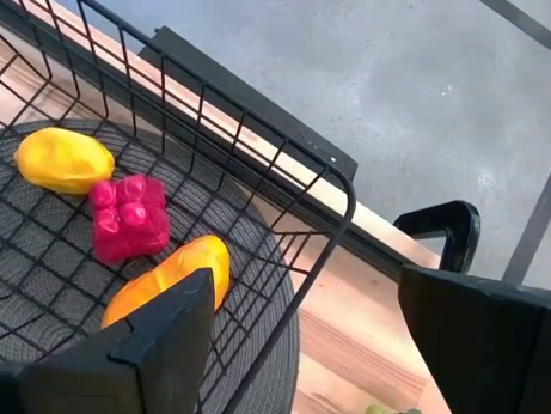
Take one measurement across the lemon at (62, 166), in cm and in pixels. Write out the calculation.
Physical size ≈ 4.8 cm
Endpoints: (56, 192), (72, 130)
Size in the image = sqrt((72 - 56)^2 + (192 - 130)^2) = 64 px
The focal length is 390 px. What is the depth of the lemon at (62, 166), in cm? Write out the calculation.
Distance from the camera = focal length * physical size / size in the image = 390 * 4.8 / 64 = 29.2 cm
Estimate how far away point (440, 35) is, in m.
1.411
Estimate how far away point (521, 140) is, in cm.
139.9
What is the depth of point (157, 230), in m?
0.281
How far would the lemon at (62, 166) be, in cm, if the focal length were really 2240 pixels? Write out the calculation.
Distance from the camera = focal length * physical size / size in the image = 2240 * 4.8 / 64 = 168.0 cm
